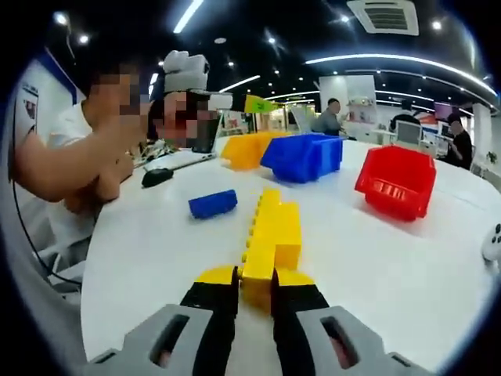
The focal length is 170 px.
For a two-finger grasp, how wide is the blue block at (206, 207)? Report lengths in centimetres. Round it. Approx. 3cm.
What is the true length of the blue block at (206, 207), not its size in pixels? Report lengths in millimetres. Approx. 65mm.
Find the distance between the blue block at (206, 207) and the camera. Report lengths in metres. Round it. Approx. 0.21m.
